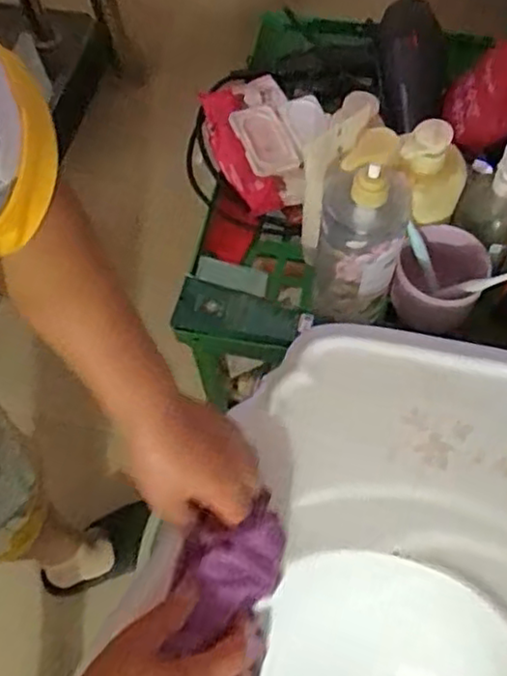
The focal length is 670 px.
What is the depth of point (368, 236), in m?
0.585
